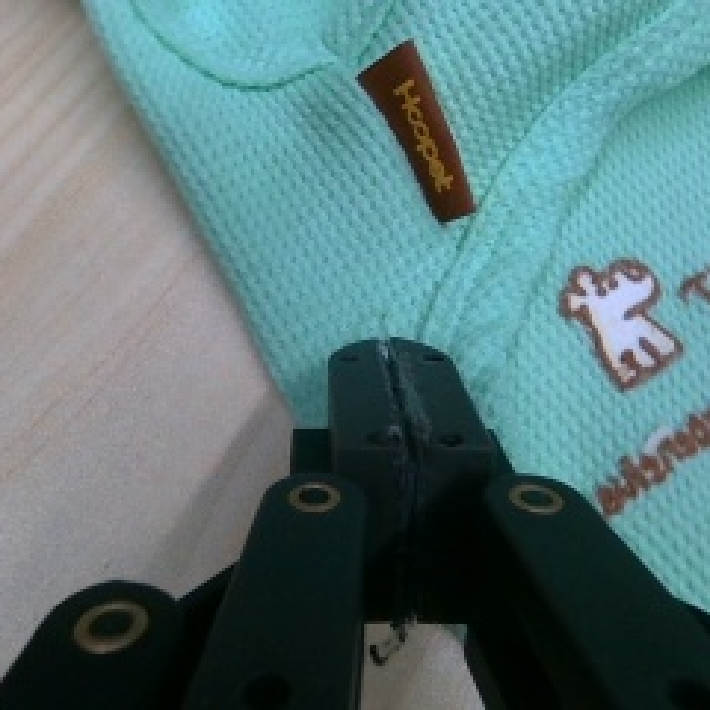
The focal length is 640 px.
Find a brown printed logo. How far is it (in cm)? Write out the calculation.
Pixel: (607, 297)
Opposite edges: (587, 268), (665, 368)
Span in pixels = sqrt((665 - 587)^2 + (368 - 268)^2) = 127 px
Actual span ≈ 2.0 cm
Distance = focal length * actual span / span in pixels = 640 * 2.0 / 127 = 10.1 cm
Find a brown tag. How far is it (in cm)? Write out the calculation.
Pixel: (394, 81)
Opposite edges: (383, 57), (461, 213)
Span in pixels = sqrt((461 - 383)^2 + (213 - 57)^2) = 174 px
Actual span ≈ 3.0 cm
Distance = focal length * actual span / span in pixels = 640 * 3.0 / 174 = 11.0 cm
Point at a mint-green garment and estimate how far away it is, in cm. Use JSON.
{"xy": [681, 300], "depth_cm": 10.2}
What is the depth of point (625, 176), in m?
0.113
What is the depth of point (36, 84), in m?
0.132
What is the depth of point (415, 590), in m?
0.076
